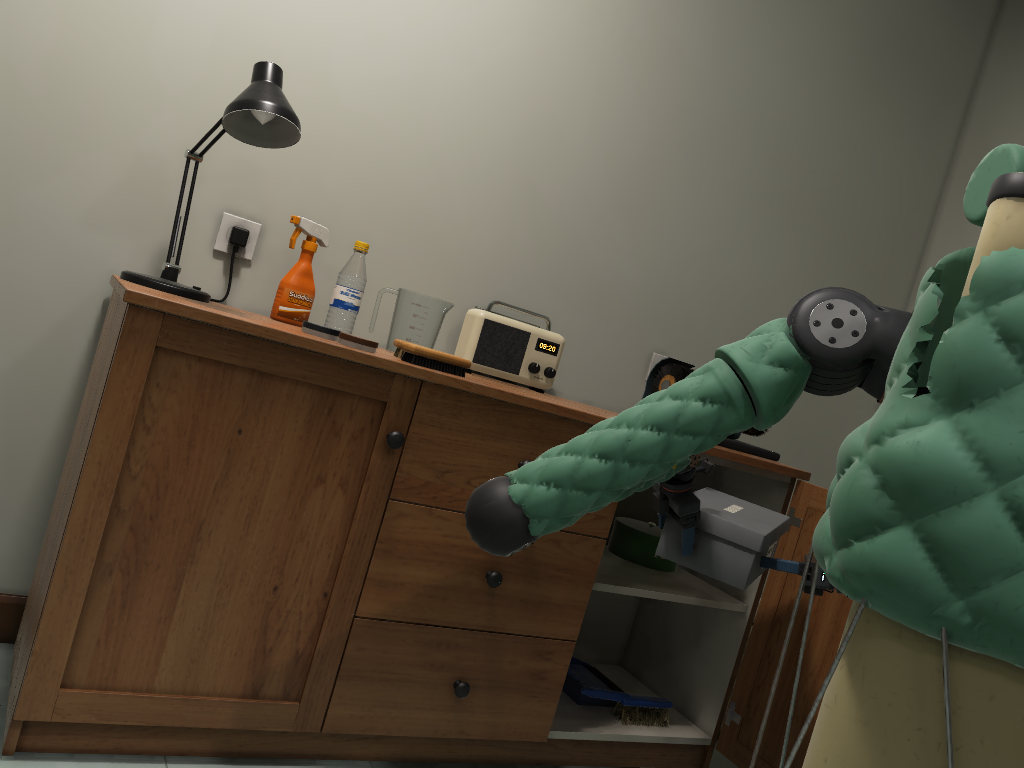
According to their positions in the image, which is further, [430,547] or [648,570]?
[648,570]

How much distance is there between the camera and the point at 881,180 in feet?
9.023

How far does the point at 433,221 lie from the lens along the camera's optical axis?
2089 mm

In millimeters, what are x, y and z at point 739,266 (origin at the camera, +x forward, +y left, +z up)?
(2543, -669, 346)

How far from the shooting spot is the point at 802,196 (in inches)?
102.77

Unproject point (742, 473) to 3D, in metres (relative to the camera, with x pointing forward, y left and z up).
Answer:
(2.297, -0.613, -0.238)

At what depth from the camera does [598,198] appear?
7.506ft

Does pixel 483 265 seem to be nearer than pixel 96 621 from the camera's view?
No

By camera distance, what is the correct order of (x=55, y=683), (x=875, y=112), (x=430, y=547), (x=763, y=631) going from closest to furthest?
(x=55, y=683)
(x=430, y=547)
(x=763, y=631)
(x=875, y=112)

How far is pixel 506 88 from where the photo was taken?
211.9 cm

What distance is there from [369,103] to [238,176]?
34.4cm

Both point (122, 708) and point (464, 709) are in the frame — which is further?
point (464, 709)

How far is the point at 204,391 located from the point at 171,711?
0.571 metres

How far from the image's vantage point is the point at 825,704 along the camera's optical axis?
103.6cm

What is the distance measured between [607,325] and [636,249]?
223 millimetres

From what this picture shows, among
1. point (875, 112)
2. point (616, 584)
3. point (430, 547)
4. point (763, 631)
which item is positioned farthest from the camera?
point (875, 112)

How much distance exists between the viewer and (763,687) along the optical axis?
207.7 cm

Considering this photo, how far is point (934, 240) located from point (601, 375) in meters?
1.335

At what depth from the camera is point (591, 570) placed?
1.890 m

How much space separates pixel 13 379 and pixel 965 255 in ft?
5.614

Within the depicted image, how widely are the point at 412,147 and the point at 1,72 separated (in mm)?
835

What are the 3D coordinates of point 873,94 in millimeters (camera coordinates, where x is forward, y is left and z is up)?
(2675, -1119, 896)

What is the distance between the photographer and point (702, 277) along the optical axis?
2.487 m
